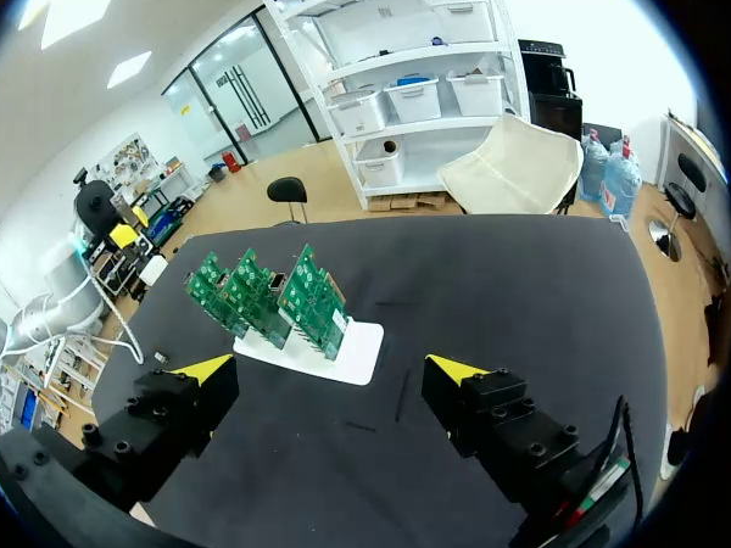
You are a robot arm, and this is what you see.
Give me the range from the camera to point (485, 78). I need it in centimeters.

87.0 cm.

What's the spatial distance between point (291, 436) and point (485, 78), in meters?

1.453 m.

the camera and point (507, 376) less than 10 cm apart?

Yes.

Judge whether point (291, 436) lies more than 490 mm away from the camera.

No.

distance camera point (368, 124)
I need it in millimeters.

1256 mm.

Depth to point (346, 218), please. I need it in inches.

71.4 in.

